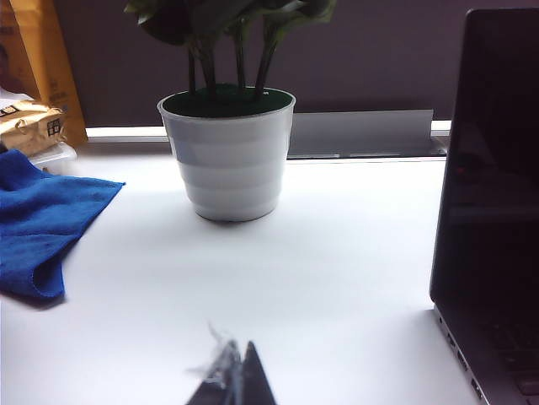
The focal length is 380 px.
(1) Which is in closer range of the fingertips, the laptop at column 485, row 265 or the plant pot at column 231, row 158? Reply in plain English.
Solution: Of the laptop at column 485, row 265 and the plant pot at column 231, row 158, the manipulator's fingertips sit nearer to the laptop.
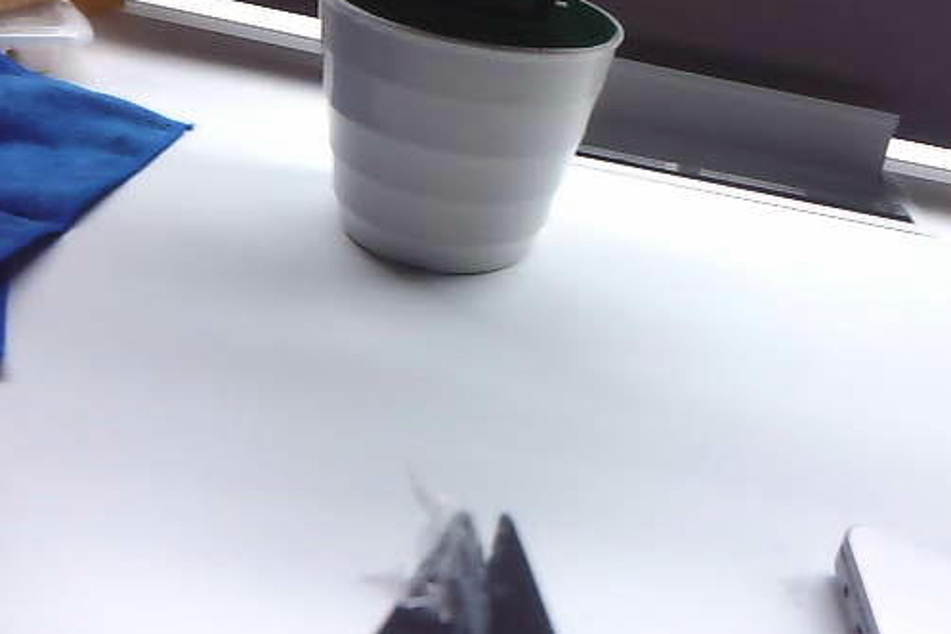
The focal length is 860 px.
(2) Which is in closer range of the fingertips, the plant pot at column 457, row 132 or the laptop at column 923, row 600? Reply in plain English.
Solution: Of the plant pot at column 457, row 132 and the laptop at column 923, row 600, the manipulator's fingertips sit nearer to the laptop.
